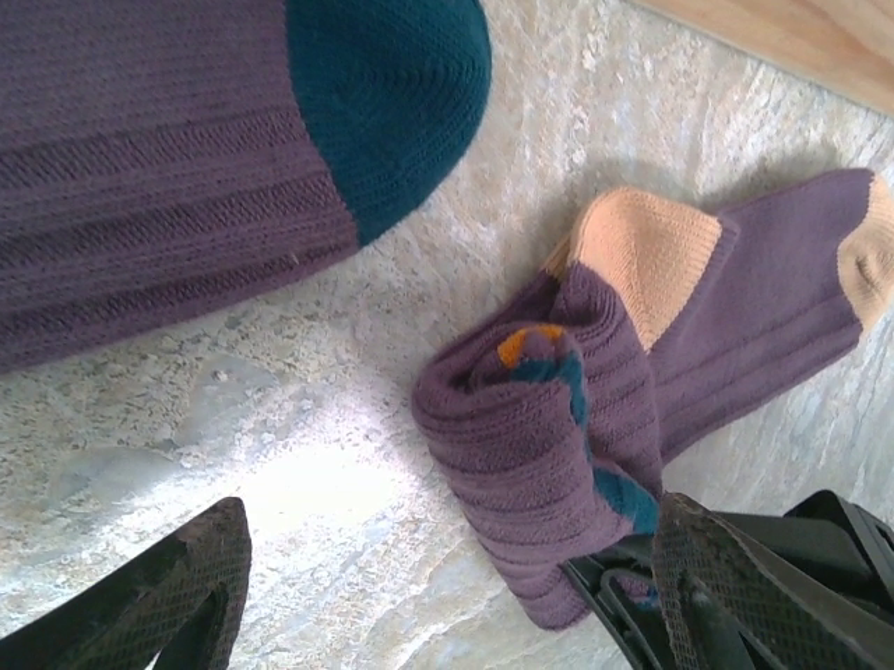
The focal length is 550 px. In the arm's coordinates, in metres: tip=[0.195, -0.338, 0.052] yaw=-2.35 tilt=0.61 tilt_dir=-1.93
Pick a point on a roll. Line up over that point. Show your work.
Roll: at (538, 461)
Going straight down, the gripper lands at: (350, 434)
Error right in the picture ~ 0.030 m
Error up in the picture ~ -0.002 m
Picture right, in the arm's axes = (cos(yaw), sin(yaw)) = (cos(-2.35), sin(-2.35)) = (-0.703, -0.711)
Picture up, in the arm's axes = (-sin(yaw), cos(yaw)) = (0.711, -0.703)
Move = error right * picture right + error up * picture up = 0.030 * (-0.703, -0.711) + (-0.002) * (0.711, -0.703) = (-0.023, -0.020) m
Goal = tip + move = (0.195, -0.338) + (-0.023, -0.020) = (0.172, -0.358) m
Distance to move = sqrt((-0.023)**2 + (-0.020)**2) = 0.030 m
Lined up before the move (within 0.02 m)? 0.030 >= 0.02, so no
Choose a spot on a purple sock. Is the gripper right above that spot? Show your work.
Purple sock: at (761, 300)
Going straight down, the gripper lands at: (350, 434)
Error right in the picture ~ 0.154 m
Error up in the picture ~ 0.019 m
Picture right, in the arm's axes = (cos(yaw), sin(yaw)) = (cos(-2.35), sin(-2.35)) = (-0.703, -0.711)
Picture up, in the arm's axes = (-sin(yaw), cos(yaw)) = (0.711, -0.703)
Move = error right * picture right + error up * picture up = 0.154 * (-0.703, -0.711) + 0.019 * (0.711, -0.703) = (-0.095, -0.123) m
Goal = tip + move = (0.195, -0.338) + (-0.095, -0.123) = (0.100, -0.461) m
Distance to move = sqrt((-0.095)**2 + (-0.123)**2) = 0.155 m
Lined up (within 0.02 m)? 0.155 >= 0.02, so no
